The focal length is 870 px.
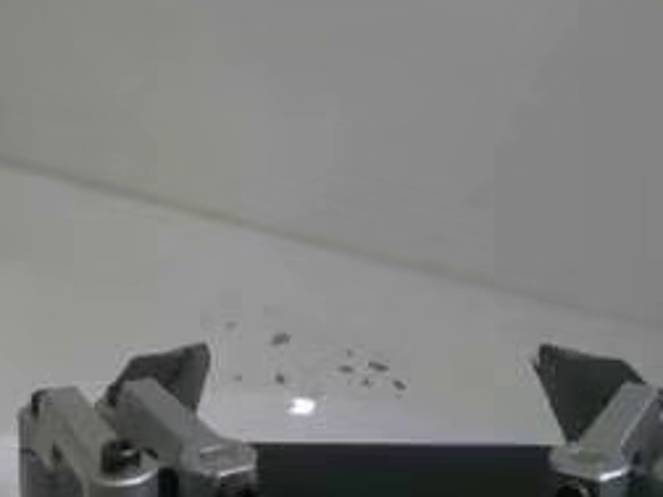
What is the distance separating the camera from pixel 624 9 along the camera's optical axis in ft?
1.700

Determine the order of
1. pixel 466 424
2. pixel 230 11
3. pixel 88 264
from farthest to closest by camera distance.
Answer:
pixel 230 11 → pixel 88 264 → pixel 466 424

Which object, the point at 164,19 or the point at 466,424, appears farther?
the point at 164,19

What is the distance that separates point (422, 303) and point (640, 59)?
20.2cm

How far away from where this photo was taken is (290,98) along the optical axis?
58.4 centimetres

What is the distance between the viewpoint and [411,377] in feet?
1.529

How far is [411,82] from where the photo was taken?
0.563 meters

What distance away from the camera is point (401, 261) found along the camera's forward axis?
603 millimetres

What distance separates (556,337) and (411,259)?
113 mm

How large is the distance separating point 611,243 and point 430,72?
0.162 m

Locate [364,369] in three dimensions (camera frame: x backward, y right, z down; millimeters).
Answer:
(-466, 17, 62)

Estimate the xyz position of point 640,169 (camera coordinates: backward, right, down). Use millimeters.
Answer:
(-547, 196, -50)

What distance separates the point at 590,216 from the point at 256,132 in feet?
0.753

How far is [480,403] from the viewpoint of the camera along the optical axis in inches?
17.96

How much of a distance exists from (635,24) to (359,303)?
239 mm

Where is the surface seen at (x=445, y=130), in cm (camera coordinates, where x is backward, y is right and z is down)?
(-56.7, 7.5, -7.8)

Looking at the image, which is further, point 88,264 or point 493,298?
point 493,298

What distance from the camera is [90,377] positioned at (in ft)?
1.345

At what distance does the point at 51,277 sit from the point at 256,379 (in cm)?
14.2

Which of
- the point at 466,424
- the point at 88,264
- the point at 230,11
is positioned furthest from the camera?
the point at 230,11

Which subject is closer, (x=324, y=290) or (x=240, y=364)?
(x=240, y=364)

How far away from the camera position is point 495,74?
0.548 metres

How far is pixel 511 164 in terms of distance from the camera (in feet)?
1.852
